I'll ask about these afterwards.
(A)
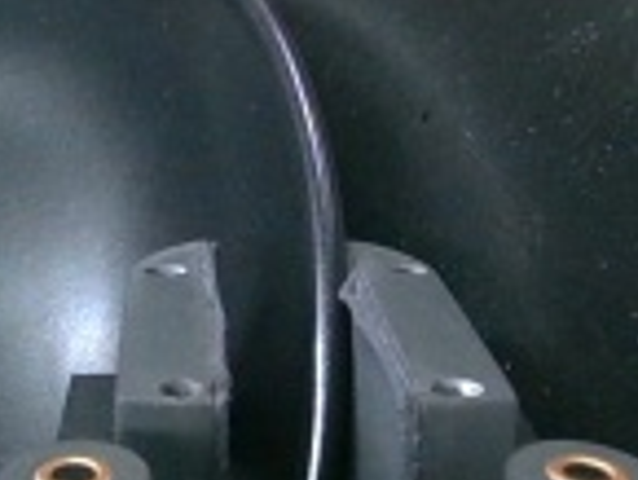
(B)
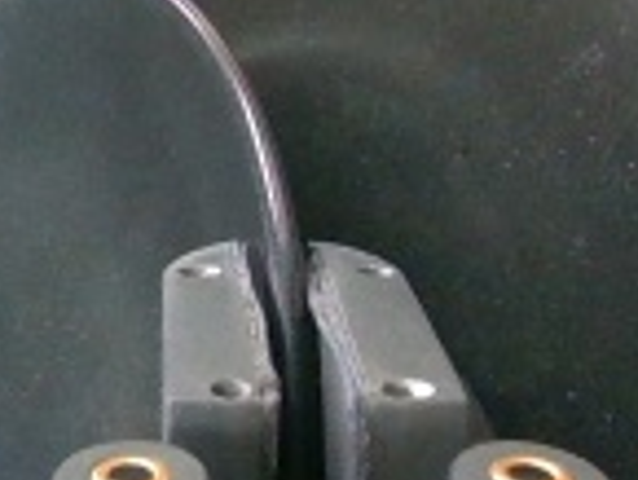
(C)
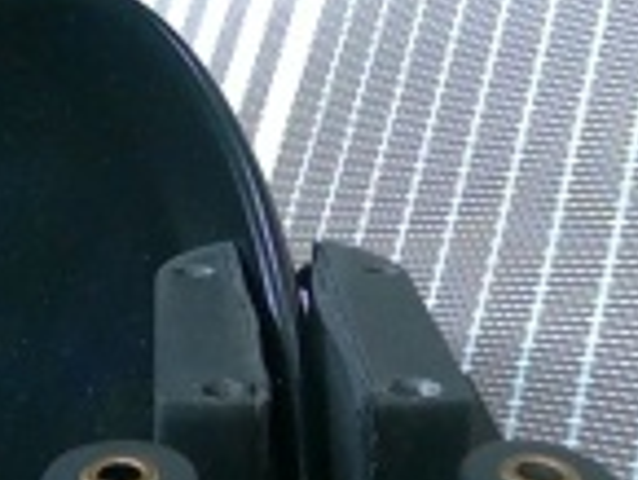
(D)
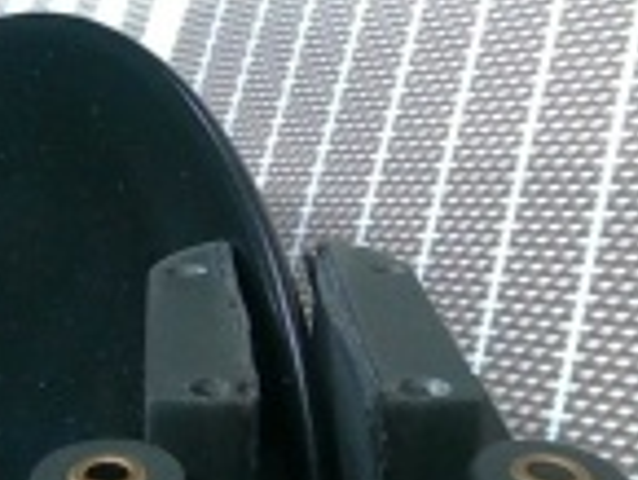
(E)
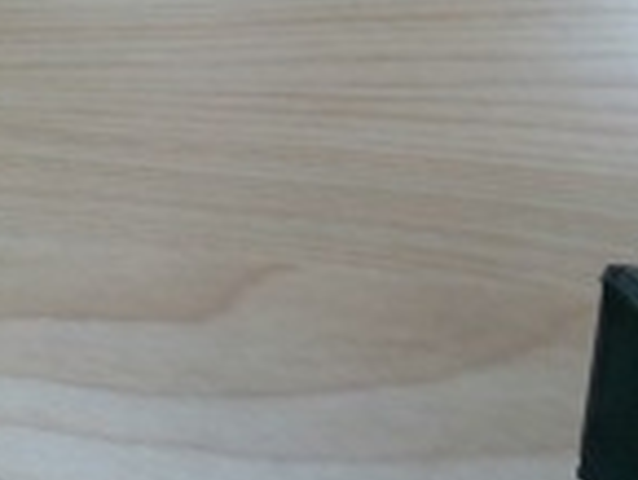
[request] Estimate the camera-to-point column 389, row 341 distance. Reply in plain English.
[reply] Roughly 15.7 cm.
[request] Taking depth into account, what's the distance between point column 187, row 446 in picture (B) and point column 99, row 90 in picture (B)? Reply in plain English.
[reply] They're about 14.0 cm apart.
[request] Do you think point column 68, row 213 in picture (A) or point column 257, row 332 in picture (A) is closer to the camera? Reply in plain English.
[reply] That would be point column 257, row 332 in picture (A).
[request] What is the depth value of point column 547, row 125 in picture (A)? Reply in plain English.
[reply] It's roughly 13.0 cm from the lens.
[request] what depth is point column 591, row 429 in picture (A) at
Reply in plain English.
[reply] Point column 591, row 429 in picture (A) sits about 9.4 cm away.
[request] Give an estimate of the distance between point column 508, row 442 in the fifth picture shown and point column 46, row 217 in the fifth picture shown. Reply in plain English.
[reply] Close to 9.7 cm.
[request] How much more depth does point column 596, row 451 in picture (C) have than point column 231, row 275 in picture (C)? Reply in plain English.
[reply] 7.1 cm farther.
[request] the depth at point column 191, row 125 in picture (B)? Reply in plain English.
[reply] About 17.7 cm from the camera.
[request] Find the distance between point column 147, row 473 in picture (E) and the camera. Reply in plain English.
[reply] It's roughly 14.8 cm from the lens.
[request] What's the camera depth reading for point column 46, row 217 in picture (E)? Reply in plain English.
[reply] Looks like 18.5 cm.
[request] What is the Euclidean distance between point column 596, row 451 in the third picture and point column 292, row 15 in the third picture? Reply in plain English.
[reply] It's about 16.0 cm.
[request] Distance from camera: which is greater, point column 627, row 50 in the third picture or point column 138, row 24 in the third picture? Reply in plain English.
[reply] Point column 627, row 50 in the third picture is farther.
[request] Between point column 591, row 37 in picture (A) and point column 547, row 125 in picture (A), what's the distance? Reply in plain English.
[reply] Roughly 1.2 cm.
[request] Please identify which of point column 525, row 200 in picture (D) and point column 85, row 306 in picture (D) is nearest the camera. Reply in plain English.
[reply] Point column 525, row 200 in picture (D) is in front.
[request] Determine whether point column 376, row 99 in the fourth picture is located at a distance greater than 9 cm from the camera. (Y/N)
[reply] Y
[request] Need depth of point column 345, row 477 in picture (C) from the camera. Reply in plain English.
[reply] The camera is 8.4 cm from point column 345, row 477 in picture (C).
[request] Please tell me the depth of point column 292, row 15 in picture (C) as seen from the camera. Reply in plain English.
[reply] Maybe 28.3 cm.
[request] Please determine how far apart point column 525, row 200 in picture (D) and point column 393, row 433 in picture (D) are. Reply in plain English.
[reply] About 7.0 cm, straight-line.
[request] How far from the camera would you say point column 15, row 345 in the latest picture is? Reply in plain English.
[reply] 16.7 cm from the camera.
